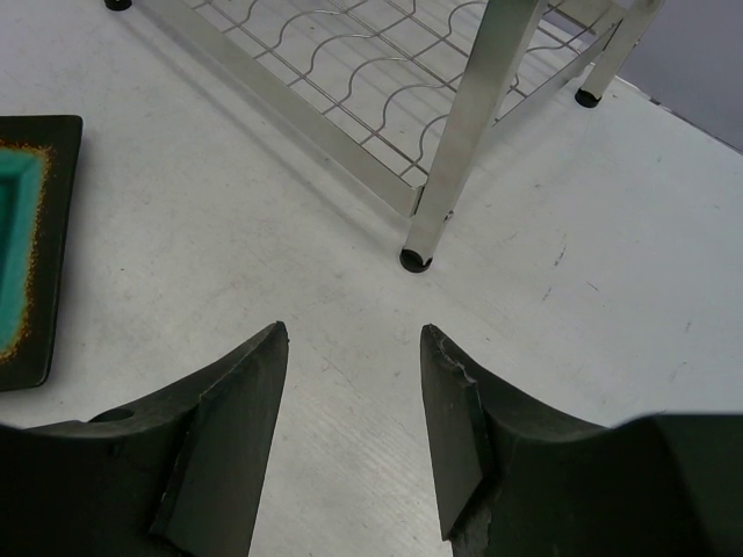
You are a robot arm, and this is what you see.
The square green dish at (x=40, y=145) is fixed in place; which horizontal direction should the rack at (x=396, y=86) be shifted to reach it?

left

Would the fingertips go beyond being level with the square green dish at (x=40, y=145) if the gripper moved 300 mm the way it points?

yes

